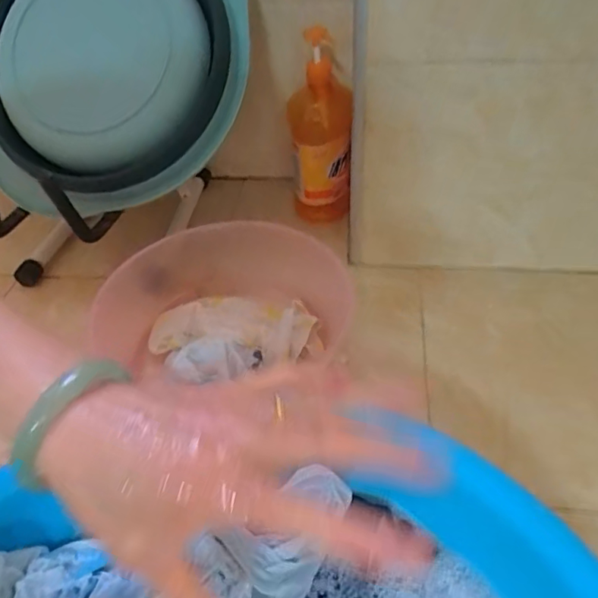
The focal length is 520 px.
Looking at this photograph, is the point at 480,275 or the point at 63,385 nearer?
the point at 63,385

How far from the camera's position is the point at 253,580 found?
0.289 metres

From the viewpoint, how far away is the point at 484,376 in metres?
0.610

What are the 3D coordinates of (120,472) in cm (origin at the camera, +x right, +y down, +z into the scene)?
(-7.7, 7.4, 22.1)

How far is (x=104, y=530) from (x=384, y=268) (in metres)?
0.578

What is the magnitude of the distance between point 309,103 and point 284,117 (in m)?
0.071

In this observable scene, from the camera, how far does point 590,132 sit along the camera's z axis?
583mm

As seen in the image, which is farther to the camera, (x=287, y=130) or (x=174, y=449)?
(x=287, y=130)

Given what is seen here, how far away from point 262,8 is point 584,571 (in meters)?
0.763

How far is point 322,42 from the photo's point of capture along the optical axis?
2.192 ft

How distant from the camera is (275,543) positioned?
0.989 ft

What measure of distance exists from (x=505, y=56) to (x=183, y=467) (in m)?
0.524

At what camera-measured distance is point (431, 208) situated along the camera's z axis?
2.300ft

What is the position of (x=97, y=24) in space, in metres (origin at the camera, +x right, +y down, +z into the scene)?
(-0.274, -0.373, 0.702)

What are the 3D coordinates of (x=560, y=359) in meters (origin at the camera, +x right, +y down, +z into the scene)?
(0.311, 0.072, 0.614)

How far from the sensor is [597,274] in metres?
0.710

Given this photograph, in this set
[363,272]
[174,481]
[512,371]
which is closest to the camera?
[174,481]

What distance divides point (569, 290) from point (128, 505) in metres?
0.652

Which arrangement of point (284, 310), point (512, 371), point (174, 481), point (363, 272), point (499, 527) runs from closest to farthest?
point (174, 481) < point (499, 527) < point (512, 371) < point (284, 310) < point (363, 272)

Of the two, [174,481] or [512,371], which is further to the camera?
[512,371]

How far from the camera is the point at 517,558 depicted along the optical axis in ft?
1.103

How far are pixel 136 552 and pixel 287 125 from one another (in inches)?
26.88

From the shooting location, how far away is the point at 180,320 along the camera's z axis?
2.217 ft
